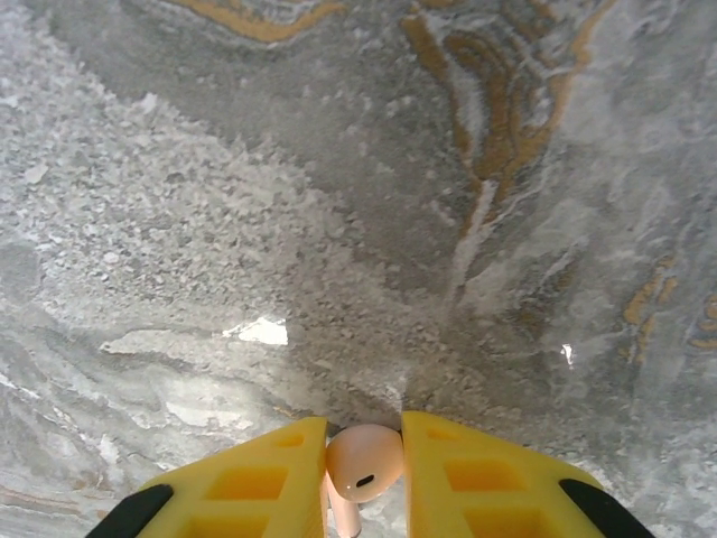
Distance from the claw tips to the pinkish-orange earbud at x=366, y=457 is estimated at 6 millimetres.
